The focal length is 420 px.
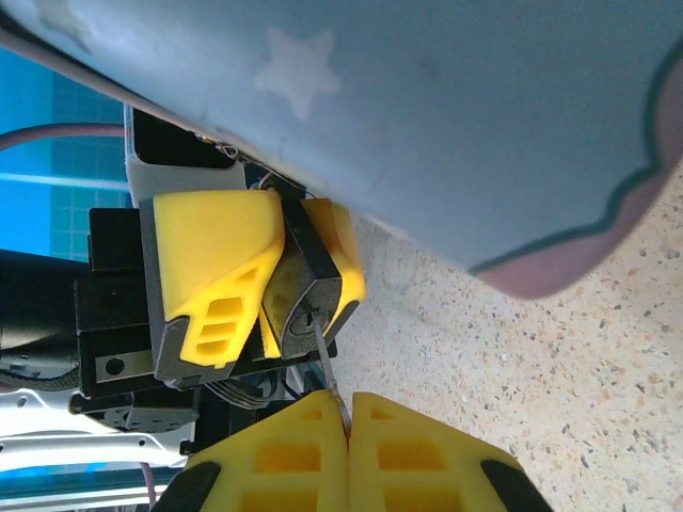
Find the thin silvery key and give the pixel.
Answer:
(332, 368)

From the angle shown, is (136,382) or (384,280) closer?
(136,382)

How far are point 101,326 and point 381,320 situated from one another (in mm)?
223

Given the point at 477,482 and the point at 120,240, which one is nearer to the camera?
the point at 477,482

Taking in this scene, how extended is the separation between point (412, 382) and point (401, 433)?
21.1 cm

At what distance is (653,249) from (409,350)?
178 millimetres

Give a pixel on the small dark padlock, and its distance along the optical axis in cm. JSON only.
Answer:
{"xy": [304, 286], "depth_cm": 9.5}

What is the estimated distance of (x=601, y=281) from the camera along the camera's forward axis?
140mm

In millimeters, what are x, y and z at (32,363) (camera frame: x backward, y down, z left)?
(-202, 50, 152)

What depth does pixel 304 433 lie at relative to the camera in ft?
0.238

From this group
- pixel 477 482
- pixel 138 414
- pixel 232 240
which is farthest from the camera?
pixel 138 414

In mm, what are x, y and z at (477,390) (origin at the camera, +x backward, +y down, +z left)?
(-204, 64, -66)

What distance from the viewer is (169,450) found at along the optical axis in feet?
1.275

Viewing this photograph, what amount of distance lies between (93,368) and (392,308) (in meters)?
0.211

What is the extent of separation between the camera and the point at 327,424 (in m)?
0.075

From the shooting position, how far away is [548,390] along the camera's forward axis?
160 millimetres

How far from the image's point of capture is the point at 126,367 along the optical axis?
0.148 meters

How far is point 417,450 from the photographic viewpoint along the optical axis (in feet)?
0.235

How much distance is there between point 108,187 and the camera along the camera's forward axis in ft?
2.247
